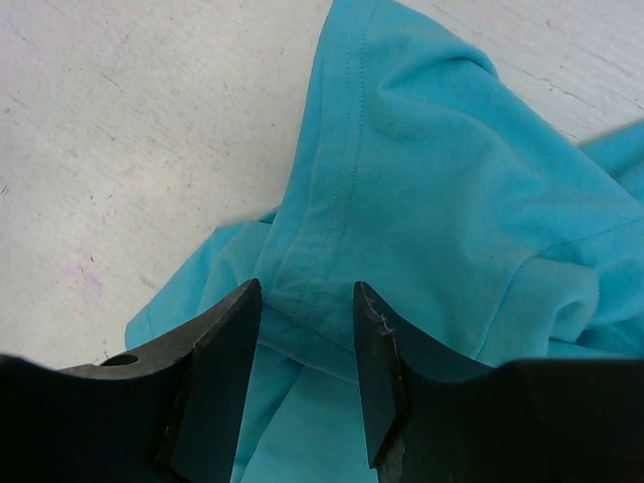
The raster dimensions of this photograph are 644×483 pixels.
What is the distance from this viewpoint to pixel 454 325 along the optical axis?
134 millimetres

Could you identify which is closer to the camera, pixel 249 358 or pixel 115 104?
pixel 249 358

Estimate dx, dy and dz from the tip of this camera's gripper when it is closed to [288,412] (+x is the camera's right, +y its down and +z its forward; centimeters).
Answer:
(-0.8, 5.2, 1.5)

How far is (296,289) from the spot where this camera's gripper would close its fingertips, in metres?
0.004

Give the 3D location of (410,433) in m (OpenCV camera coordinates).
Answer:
(0.014, 0.029, 0.062)

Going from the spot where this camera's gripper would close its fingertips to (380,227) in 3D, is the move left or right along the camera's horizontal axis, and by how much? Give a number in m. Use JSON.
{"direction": "right", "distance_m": 0.030}

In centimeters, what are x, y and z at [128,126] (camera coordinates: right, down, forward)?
(-10.2, -6.4, 20.5)

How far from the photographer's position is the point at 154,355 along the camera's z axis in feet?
0.26

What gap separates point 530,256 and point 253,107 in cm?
13.9

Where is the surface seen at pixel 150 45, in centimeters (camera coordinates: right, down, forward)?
(-8.7, -10.2, 19.7)

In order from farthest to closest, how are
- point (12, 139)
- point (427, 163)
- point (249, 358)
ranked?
1. point (12, 139)
2. point (427, 163)
3. point (249, 358)

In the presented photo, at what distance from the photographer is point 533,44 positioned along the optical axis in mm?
165

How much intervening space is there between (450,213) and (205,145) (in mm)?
125

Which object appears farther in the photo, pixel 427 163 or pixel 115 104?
pixel 115 104

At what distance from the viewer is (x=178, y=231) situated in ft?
0.68

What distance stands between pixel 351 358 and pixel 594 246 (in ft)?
0.31

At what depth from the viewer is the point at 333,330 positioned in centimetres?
14.4

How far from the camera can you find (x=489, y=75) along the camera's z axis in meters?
0.16

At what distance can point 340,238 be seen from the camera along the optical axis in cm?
16.3

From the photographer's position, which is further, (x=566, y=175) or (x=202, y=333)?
(x=566, y=175)

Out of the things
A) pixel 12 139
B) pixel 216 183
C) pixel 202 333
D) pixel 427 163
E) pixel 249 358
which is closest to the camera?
pixel 202 333

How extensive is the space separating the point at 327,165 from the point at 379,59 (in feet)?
0.16

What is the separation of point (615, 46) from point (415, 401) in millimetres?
180

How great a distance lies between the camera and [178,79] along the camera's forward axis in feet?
0.65

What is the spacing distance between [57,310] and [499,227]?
24.0 centimetres

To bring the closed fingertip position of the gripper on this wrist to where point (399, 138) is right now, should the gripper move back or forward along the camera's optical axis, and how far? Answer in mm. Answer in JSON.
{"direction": "forward", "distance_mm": 22}

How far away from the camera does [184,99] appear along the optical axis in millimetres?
197
